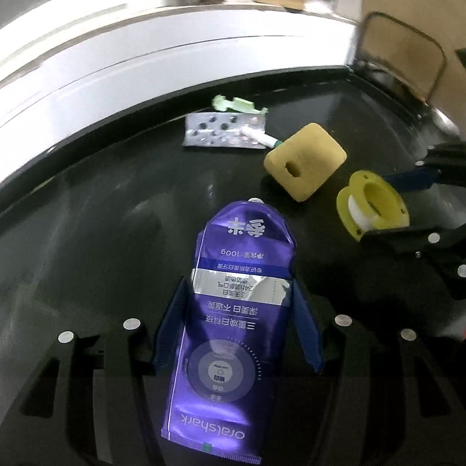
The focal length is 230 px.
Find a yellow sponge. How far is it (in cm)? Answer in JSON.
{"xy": [305, 160], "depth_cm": 23.8}
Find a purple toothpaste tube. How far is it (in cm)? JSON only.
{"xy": [219, 398], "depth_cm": 8.1}
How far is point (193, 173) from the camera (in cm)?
26.7
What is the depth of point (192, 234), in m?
0.223
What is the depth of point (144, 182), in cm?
25.8
